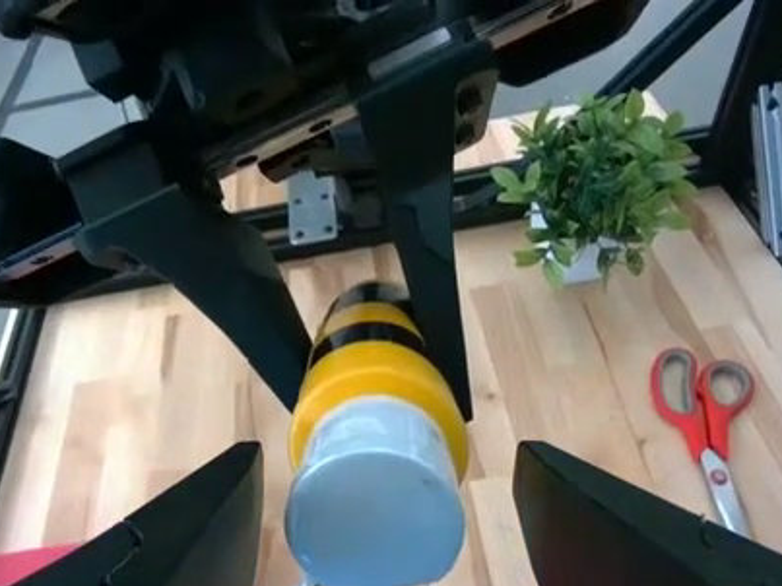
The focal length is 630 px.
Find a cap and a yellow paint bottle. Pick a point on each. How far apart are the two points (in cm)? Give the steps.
Cap: pixel (375, 507), depth ≈ 9.5 cm
Yellow paint bottle: pixel (379, 433), depth ≈ 9.8 cm
Difference in the image plane ≈ 1.1 cm
Depth difference = 9.8 - 9.5 = 0.3 cm
Total distance = √(difference in the image plane² + depth difference²) = √(1.1² + 0.3²) = 1.1 cm
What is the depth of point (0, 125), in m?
2.79
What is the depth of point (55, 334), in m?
0.66
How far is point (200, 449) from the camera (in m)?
0.55
